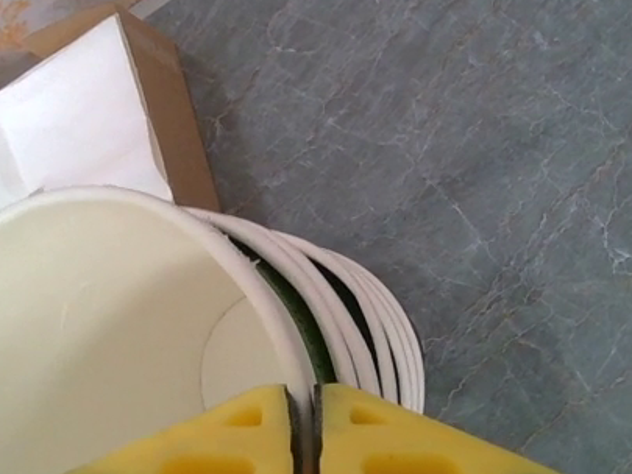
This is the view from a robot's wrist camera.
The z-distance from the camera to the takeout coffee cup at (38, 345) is 14 centimeters.
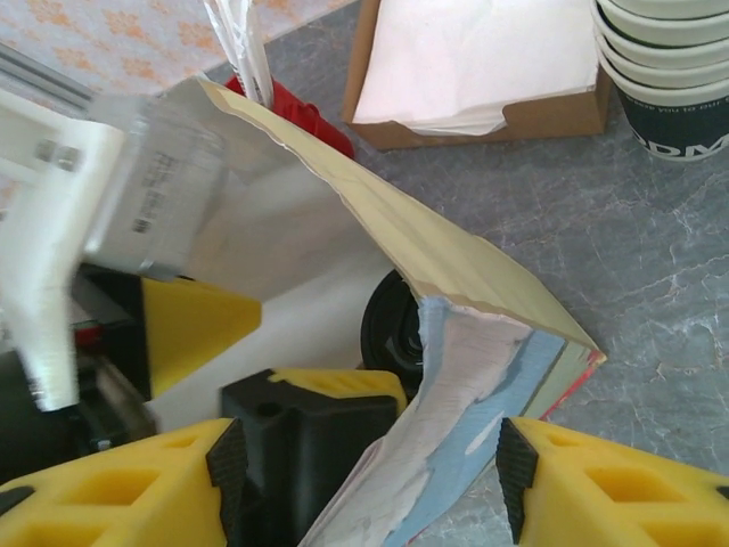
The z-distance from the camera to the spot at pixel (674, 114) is 23 centimeters.
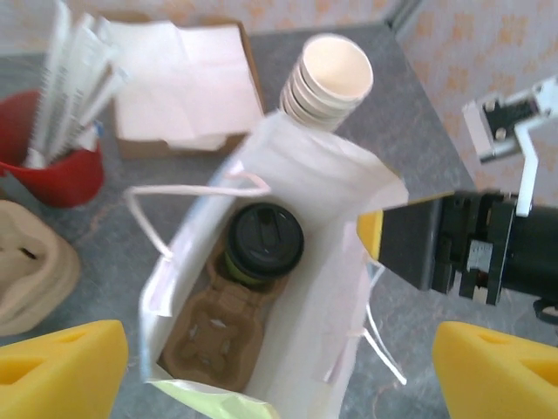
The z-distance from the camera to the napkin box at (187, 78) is 50 centimeters.
